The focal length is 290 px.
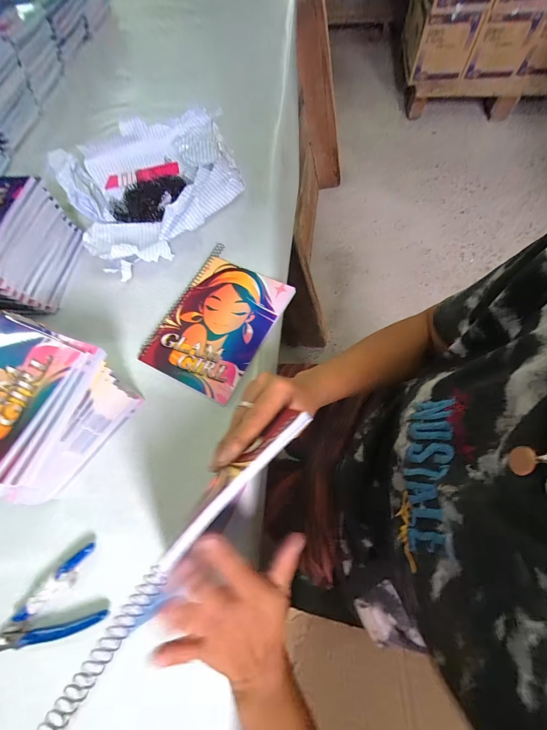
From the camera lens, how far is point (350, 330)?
1313 mm

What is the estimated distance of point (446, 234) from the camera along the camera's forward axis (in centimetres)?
144.8

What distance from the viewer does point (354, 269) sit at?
1398 millimetres

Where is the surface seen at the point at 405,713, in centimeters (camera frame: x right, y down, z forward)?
(17.2, 45.6, 38.0)

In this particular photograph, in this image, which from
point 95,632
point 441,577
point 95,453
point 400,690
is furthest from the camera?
point 400,690

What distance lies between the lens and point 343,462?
42.3 cm

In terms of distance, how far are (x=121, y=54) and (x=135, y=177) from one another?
2.154 ft

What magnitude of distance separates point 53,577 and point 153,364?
24.9 cm

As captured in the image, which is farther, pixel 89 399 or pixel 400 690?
pixel 400 690

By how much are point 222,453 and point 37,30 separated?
1.038 metres

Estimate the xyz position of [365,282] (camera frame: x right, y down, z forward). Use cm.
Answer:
(43.1, -38.7, 137.1)

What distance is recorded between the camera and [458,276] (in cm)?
136.0

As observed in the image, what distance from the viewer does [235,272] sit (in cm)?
44.0

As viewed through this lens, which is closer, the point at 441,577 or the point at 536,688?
the point at 536,688

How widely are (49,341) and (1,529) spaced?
228mm

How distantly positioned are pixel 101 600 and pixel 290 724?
0.205 m

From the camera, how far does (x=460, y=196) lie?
1.515 m

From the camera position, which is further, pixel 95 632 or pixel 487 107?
pixel 487 107

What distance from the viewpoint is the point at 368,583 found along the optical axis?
360 mm

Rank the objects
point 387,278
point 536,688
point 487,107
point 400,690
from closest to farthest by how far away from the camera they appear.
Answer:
point 536,688 < point 400,690 < point 387,278 < point 487,107

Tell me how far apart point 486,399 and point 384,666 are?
0.452 metres

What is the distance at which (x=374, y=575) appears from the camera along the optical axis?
35.5 cm

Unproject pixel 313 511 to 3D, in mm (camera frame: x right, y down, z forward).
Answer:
(57, 210, 417)
